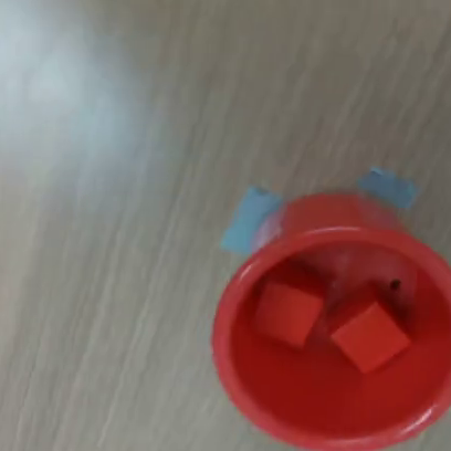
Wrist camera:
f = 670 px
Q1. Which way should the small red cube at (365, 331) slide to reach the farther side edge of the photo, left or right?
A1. Left.

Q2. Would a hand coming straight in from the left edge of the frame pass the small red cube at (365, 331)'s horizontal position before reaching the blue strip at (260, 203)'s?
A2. No.

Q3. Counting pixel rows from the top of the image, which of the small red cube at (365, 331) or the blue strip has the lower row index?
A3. The blue strip.

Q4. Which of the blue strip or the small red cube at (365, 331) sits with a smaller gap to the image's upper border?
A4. The blue strip.

